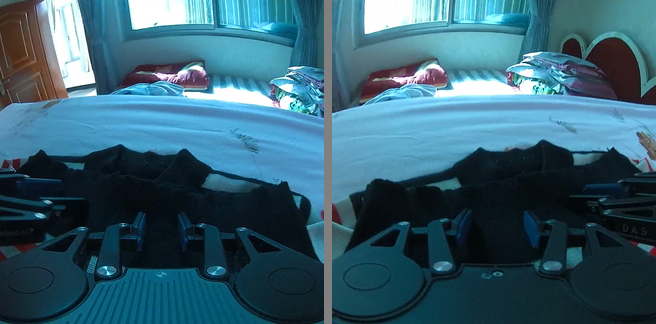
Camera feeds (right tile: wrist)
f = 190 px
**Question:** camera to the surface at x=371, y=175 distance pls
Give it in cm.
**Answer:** About 19.4 cm from the camera.

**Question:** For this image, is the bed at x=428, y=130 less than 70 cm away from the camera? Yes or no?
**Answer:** Yes

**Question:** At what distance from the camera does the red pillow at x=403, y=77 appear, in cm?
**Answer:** Maybe 111.6 cm.

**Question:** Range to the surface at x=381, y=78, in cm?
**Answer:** It's 108.0 cm away.

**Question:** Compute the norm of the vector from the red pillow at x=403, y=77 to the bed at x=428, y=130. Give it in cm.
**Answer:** About 114.8 cm.

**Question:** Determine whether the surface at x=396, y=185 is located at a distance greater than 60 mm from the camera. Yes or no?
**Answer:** Yes

